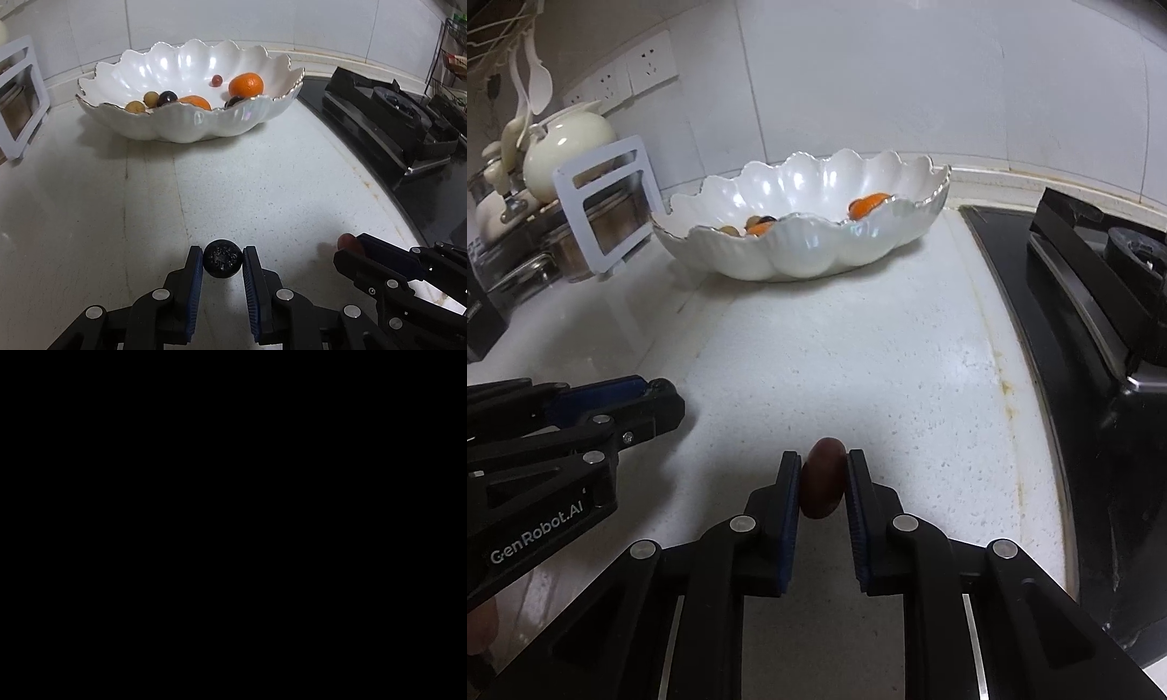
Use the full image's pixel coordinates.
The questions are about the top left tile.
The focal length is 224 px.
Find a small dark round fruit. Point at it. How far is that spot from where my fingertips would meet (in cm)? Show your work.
Where the fingertips would meet: pixel (221, 253), depth ≈ 13.1 cm
Small dark round fruit: pixel (222, 263), depth ≈ 11.7 cm
Ahead = object depth − fingertip depth = 11.7 − 13.1 = -1.4 cm
Right of the fingertips ≈ 0.0 cm
Down from the fingertips ≈ 0.2 cm
Total distance = √(ahead² + right² + down²) = √((-1.4)² + 0.0² + 0.2²) = 1.4 cm
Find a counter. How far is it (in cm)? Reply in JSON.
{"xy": [116, 221], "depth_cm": 17.0}
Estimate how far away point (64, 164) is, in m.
0.217
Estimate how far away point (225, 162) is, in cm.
21.8
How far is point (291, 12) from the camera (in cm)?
33.2
